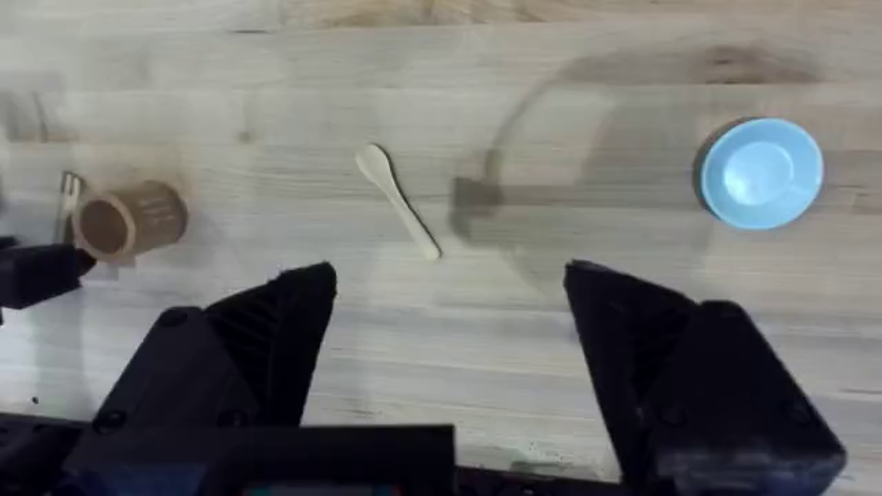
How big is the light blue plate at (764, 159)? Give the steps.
Real span: about 8.0 cm
Edges: (762, 119), (762, 229)
Span in the image = 229 - 119 = 110 px
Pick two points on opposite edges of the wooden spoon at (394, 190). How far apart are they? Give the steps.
Real span: about 10.5 cm
Edges: (364, 149), (440, 252)
Span in the image = sqrt((440 - 364)^2 + (252 - 149)^2) = 128 px
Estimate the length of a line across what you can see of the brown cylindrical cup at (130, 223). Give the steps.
Real span: about 5.5 cm
Edges: (123, 188), (137, 254)
Span in the image = sqrt((137 - 123)^2 + (254 - 188)^2) = 67 px
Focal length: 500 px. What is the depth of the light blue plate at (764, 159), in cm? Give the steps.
Depth = focal length * real span / span in the image = 500 * 8.0 / 110 = 36.4 cm
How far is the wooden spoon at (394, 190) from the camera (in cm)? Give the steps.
Depth = focal length * real span / span in the image = 500 * 10.5 / 128 = 41.0 cm
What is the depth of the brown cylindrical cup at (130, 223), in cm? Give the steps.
Depth = focal length * real span / span in the image = 500 * 5.5 / 67 = 41.0 cm
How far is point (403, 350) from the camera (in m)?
0.449
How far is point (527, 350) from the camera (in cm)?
43.0
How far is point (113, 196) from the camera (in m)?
0.400
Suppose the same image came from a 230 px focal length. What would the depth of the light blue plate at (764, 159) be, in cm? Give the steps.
Depth = focal length * real span / span in the image = 230 * 8.0 / 110 = 16.7 cm
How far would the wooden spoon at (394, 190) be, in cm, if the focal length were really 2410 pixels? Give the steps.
Depth = focal length * real span / span in the image = 2410 * 10.5 / 128 = 197.7 cm
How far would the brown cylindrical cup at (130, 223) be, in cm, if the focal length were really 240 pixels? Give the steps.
Depth = focal length * real span / span in the image = 240 * 5.5 / 67 = 19.7 cm
